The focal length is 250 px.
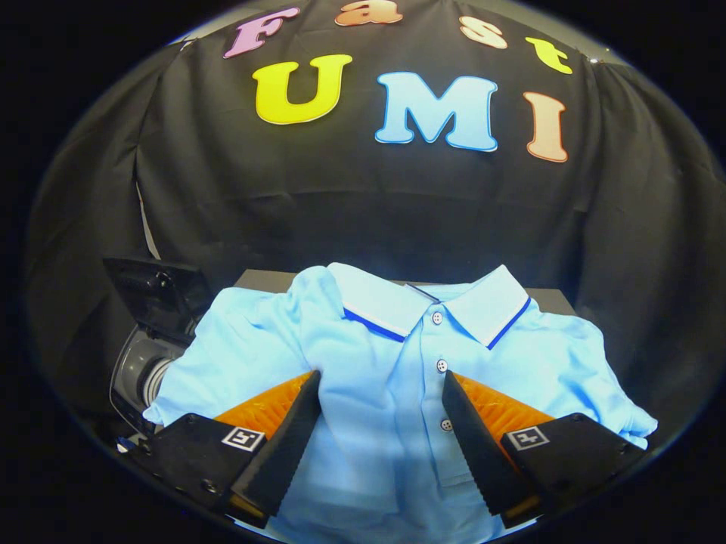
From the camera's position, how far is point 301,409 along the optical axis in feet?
0.345

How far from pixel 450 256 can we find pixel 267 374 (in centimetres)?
77.5

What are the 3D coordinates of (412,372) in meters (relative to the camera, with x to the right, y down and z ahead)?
(0.033, 0.080, 0.157)

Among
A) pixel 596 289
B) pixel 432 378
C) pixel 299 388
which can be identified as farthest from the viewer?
pixel 596 289

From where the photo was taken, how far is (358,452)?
0.102 metres

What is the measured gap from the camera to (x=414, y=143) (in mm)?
623

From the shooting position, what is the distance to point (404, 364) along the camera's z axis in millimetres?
162

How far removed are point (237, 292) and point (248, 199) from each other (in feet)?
2.112

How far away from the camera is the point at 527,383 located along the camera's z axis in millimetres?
136

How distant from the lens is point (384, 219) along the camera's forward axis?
2.530ft

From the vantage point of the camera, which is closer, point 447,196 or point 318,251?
point 447,196

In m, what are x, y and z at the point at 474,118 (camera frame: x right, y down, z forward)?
(0.307, -0.526, 0.535)

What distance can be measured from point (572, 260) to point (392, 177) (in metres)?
0.730

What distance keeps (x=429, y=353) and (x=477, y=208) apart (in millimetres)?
690

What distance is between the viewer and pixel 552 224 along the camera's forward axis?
0.666 m

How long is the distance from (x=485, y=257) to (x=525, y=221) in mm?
210

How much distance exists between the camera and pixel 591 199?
0.528 m

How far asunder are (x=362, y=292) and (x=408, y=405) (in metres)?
0.107

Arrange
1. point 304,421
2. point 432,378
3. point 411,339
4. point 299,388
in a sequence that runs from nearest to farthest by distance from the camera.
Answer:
point 304,421, point 299,388, point 432,378, point 411,339

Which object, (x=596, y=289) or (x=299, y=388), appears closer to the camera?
(x=299, y=388)

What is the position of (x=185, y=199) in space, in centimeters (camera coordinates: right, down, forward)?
(-64.9, -30.3, 68.8)

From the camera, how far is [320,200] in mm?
755

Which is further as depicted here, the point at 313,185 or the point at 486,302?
the point at 313,185
